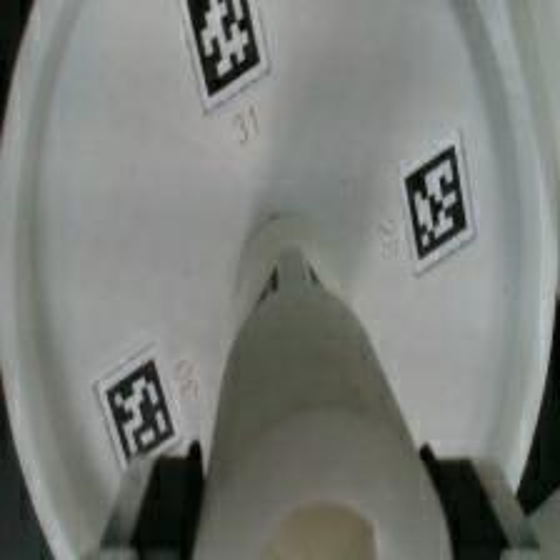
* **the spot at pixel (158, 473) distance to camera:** 0.081 m
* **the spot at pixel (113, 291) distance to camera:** 0.146 m
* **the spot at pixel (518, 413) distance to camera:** 0.155 m
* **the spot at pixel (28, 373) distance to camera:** 0.138 m
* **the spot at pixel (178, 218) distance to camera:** 0.144 m
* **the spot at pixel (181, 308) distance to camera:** 0.149 m
